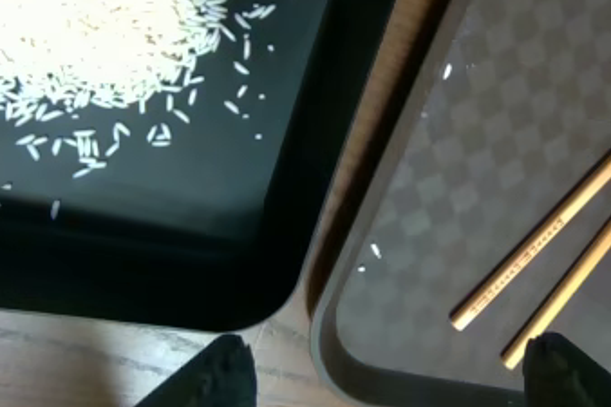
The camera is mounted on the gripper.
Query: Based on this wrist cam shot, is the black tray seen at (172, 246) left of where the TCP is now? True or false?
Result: True.
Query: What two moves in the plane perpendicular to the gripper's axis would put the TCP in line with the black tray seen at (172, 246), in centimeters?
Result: 8.4cm to the left, 6.3cm down.
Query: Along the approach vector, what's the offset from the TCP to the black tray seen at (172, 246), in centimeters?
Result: 12.3cm.
